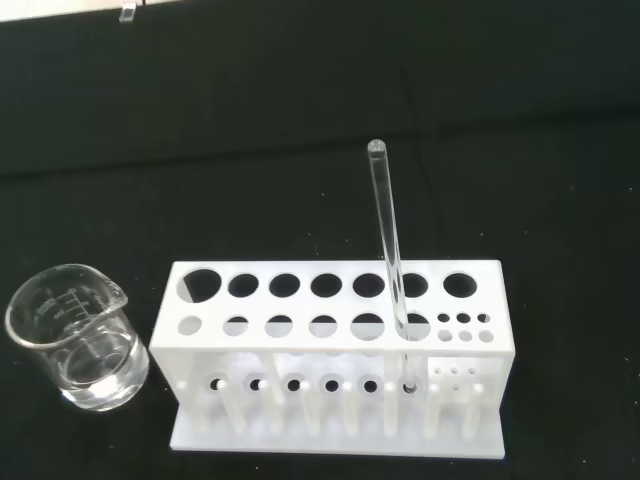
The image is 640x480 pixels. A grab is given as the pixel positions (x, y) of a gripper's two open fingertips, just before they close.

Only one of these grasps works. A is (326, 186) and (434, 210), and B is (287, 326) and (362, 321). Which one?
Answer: A

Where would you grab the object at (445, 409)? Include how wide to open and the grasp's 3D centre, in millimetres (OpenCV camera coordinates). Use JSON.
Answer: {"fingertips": [[323, 191], [436, 187]], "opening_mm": 52, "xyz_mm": [26, -24, 281]}

